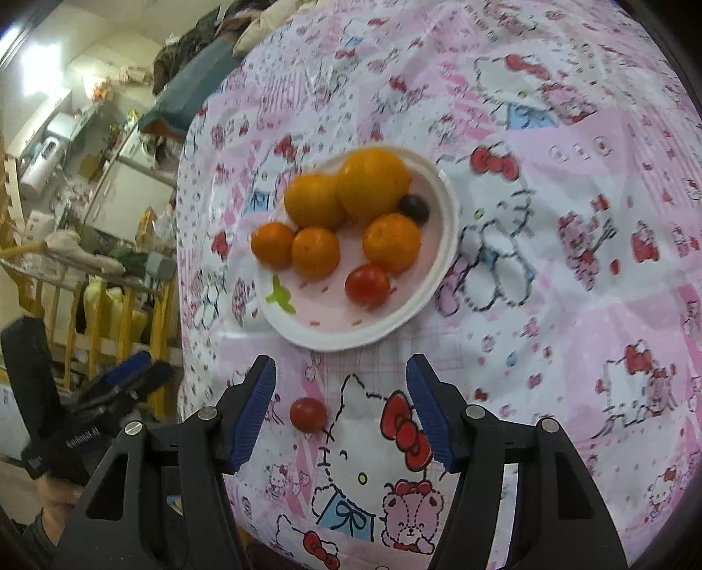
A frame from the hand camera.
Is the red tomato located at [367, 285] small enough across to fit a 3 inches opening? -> yes
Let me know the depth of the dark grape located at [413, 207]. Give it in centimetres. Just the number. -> 19.6
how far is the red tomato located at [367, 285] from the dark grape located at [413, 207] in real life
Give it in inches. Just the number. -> 2.8
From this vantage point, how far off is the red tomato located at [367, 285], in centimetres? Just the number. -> 19.1
